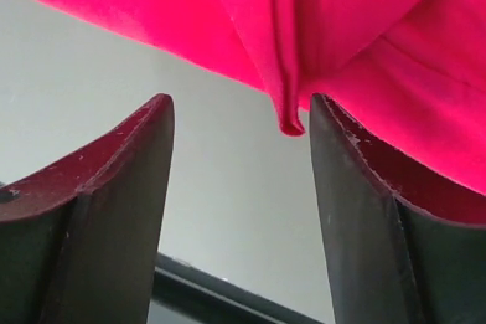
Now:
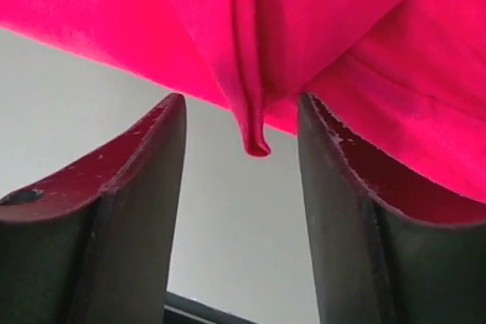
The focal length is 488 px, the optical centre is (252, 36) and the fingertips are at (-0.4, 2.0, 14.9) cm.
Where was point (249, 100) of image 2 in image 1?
[285, 82]
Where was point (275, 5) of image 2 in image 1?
out of view
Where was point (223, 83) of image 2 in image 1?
[261, 65]
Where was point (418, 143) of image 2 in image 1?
[451, 129]
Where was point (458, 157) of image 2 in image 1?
out of view
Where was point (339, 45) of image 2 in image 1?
[374, 29]
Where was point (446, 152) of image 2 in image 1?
[480, 139]
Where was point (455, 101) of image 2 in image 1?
out of view
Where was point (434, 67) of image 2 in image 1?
[469, 54]
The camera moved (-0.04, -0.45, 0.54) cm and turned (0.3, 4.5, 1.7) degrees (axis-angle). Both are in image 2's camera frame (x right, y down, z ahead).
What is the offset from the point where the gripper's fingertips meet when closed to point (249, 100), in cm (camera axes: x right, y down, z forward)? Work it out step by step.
Same point in image 1: (285, 82)
Lens distortion: small
Corrected for the turn = (285, 82) rotated by (-0.3, -4.5, -1.7) degrees = (248, 84)
Disparity in y = 84 - 100 = -16 px
Pixels from centre = 84 - 36 = 48 px
Depth = (focal length * move down - pixels from centre * move ahead) / disparity = (488 * (-0.45) - 48 * 0.54) / (-16) = (-219.6 - 25.92) / (-16) = -245.52 / (-16) = 15.3 cm
Right of the camera = (x - centre x) * depth / focal length = (249 - 252) * 15.3 / 488 = -0.1 cm
Down from the camera = (y - centre y) * depth / focal length = (100 - 36) * 15.3 / 488 = 2.0 cm
Offset = (right, down, depth) - fingertips = (-0.1, 2.0, 15.3) - (-0.4, 2.0, 14.9) = (0.3, 0.0, 0.4) cm
Would closing now pinch that exact spot? yes
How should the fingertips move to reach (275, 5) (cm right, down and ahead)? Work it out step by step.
Same point in image 1: out of view, so can't triangulate
Depth: about 14.2 cm
Right of the camera = (x - centre x) * depth / focal length = (275 - 252) * 14.2 / 488 = 0.7 cm
Down from the camera = (y - centre y) * depth / focal length = (5 - 36) * 14.2 / 488 = -0.9 cm
Offset = (right, down, depth) - fingertips = (0.7, -0.9, 14.2) - (-0.4, 2.0, 14.9) = (1.1, -2.9, -0.7) cm
Would closing now pinch that exact spot? no
